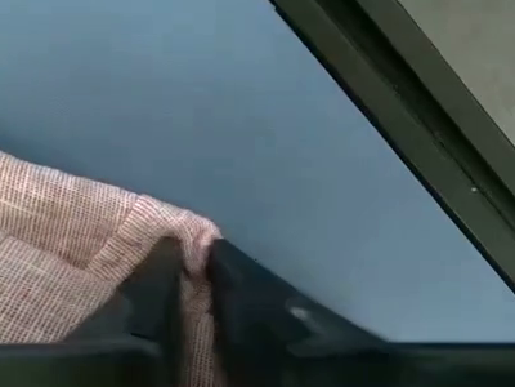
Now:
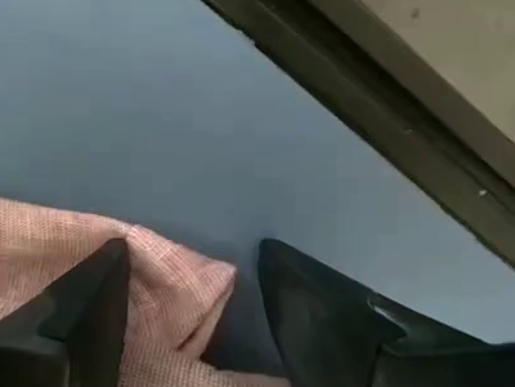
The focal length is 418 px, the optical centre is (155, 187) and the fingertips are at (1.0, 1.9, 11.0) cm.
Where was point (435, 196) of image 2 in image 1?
[431, 188]
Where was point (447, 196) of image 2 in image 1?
[442, 190]
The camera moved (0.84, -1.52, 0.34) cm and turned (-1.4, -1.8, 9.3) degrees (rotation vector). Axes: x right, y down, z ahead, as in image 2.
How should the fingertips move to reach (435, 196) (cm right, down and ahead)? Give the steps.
In image 1: (431, 188)
Lens distortion: small
Without the rotation = (431, 188) rotated by (1.4, 1.8, -9.3) degrees = (446, 131)
Parallax in y = 131 − 196 = -65 px
Pixels from centre = 131 − 187 = -56 px
Depth = (focal length × move down − pixels from centre × move ahead) ÷ parallax = (418 × (-1.52) − (-56) × 0.34) ÷ (-65) = (-635.36 − (-19.04)) ÷ (-65) = -616.32 ÷ (-65) = 9.5 cm
Right of the camera = (x − centre x) × depth ÷ focal length = (435 − 155) × 9.5 ÷ 418 = 6.4 cm
Down from the camera = (y − centre y) × depth ÷ focal length = (196 − 187) × 9.5 ÷ 418 = 0.2 cm
From the fingertips = (right, down, depth) − fingertips = (6.4, 0.2, 9.5) − (1.0, 1.9, 11.0) = (5.4, -1.7, -1.5) cm
Between the fingers? no
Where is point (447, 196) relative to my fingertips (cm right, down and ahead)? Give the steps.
In image 1: (442, 190)
Lens distortion: small
Without the rotation = (442, 190) rotated by (1.4, 1.8, -9.3) degrees = (458, 131)
Parallax in y = 131 − 196 = -65 px
Pixels from centre = 131 − 187 = -56 px
Depth = (focal length × move down − pixels from centre × move ahead) ÷ parallax = (418 × (-1.52) − (-56) × 0.34) ÷ (-65) = (-635.36 − (-19.04)) ÷ (-65) = -616.32 ÷ (-65) = 9.5 cm
Right of the camera = (x − centre x) × depth ÷ focal length = (447 − 155) × 9.5 ÷ 418 = 6.6 cm
Down from the camera = (y − centre y) × depth ÷ focal length = (196 − 187) × 9.5 ÷ 418 = 0.2 cm
From the fingertips = (right, down, depth) − fingertips = (6.6, 0.2, 9.5) − (1.0, 1.9, 11.0) = (5.6, -1.7, -1.5) cm
Between the fingers? no
